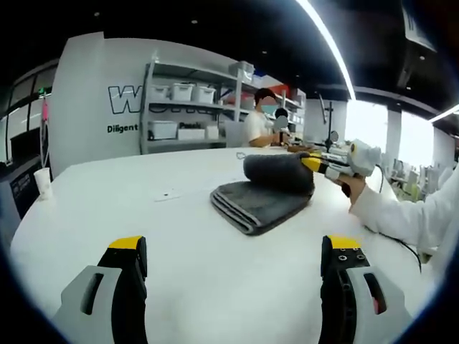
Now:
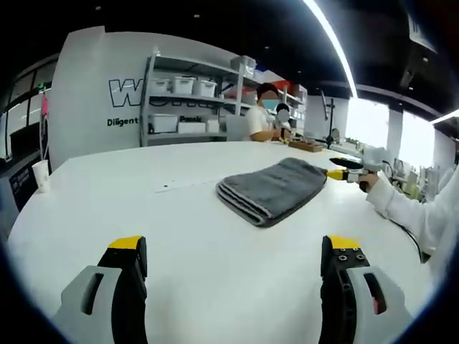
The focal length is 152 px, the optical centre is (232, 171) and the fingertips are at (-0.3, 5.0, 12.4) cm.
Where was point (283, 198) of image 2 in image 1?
[274, 206]
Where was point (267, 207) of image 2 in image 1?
[257, 216]
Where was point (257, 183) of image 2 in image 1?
[250, 192]
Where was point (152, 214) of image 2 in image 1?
[150, 222]
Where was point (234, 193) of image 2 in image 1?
[227, 201]
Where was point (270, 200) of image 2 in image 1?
[261, 209]
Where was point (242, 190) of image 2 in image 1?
[235, 198]
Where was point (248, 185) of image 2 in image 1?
[241, 194]
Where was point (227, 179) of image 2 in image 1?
[222, 187]
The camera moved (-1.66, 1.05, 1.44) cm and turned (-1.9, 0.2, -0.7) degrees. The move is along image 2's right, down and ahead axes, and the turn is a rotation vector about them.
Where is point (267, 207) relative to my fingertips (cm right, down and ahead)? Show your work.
Same point in image 1: (257, 216)
Lens distortion: too large to triangulate
Estimated depth ≈ 25.6 cm
Right of the camera ≈ 6.2 cm
Down from the camera ≈ 6.2 cm
Offset = (right, down, depth) − fingertips = (6.2, 6.2, 25.6) − (-0.3, 5.0, 12.4) = (6.5, 1.2, 13.2) cm
If I closed now, would that point be between the fingertips? no
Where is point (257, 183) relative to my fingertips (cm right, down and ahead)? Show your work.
Same point in image 1: (250, 192)
Lens distortion: small
With the camera's turn undone = (250, 192) rotated by (1.9, -0.2, 0.7) degrees = (249, 187)
Disparity in x = 249 − 257 = -8 px, too small to triangulate
Estimated depth ≈ 34.3 cm
Right of the camera ≈ 5.8 cm
Down from the camera ≈ 2.7 cm
Offset = (right, down, depth) − fingertips = (5.8, 2.7, 34.3) − (-0.3, 5.0, 12.4) = (6.1, -2.3, 21.9) cm
If I closed now, would that point be between the fingertips? no
